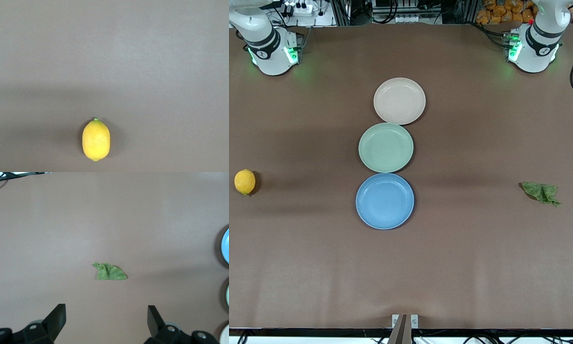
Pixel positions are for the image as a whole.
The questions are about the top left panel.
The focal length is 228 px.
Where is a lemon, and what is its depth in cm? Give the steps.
Position in the image: (95, 140)
Endpoints: (96, 118), (96, 161)
Span in the image = 161 − 118 = 43 px
Physical span ≈ 9.2 cm
Distance = focal length × physical span / span in the image = 228 × 9.2 / 43 = 48.8 cm
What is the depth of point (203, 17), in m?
0.481
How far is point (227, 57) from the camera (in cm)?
49.6
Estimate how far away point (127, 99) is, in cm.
51.3
